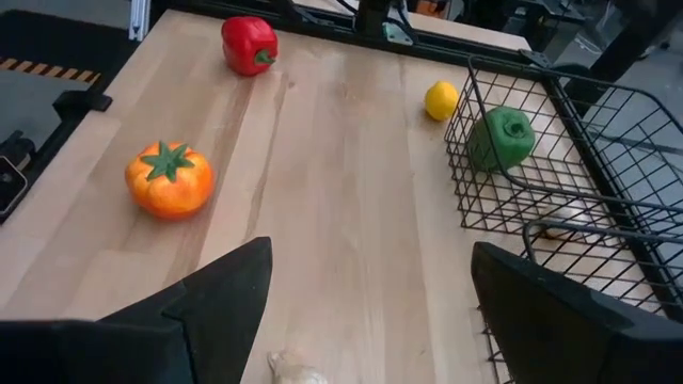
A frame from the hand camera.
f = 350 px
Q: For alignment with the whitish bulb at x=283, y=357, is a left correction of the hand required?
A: Yep
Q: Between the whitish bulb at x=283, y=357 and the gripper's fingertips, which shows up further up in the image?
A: The gripper's fingertips
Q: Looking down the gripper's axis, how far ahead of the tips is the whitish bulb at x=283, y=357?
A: 14 cm
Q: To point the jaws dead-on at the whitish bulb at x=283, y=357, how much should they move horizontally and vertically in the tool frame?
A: 6 cm left / 18 cm down
